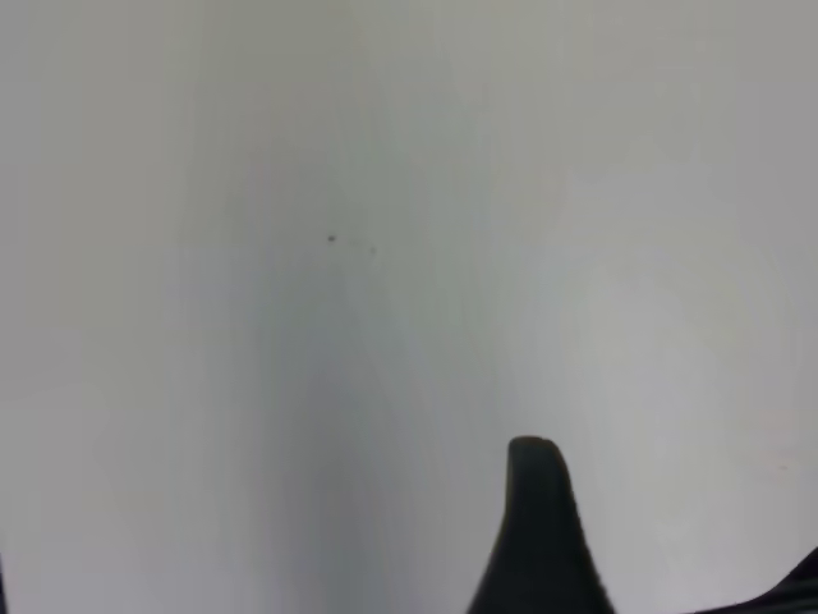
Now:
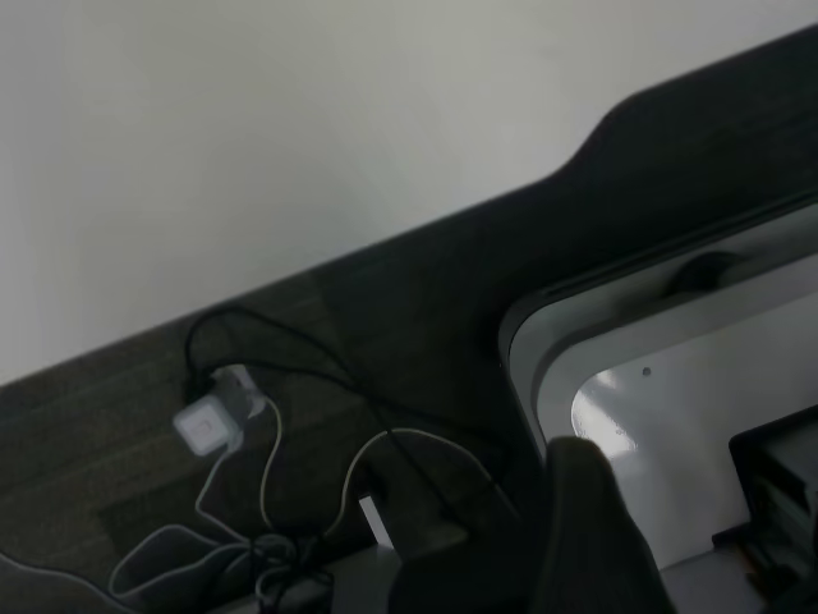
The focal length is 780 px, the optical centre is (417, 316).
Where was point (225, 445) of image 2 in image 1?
out of view
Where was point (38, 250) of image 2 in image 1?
[236, 568]
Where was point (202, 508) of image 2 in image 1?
out of view
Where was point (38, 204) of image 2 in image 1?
[249, 524]
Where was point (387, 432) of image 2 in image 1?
out of view
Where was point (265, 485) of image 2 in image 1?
out of view
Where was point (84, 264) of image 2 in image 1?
[273, 590]
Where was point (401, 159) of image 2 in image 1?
[602, 552]
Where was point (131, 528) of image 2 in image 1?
out of view
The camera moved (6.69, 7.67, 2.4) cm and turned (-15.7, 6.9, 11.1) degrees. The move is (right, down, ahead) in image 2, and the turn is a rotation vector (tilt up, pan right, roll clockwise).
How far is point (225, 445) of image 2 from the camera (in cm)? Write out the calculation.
Same point in image 1: out of view, so can't triangulate
Depth by eye ~ 132.7 cm
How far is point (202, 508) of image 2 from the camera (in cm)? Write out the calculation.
Same point in image 1: out of view, so can't triangulate
Depth by eye ~ 136.4 cm
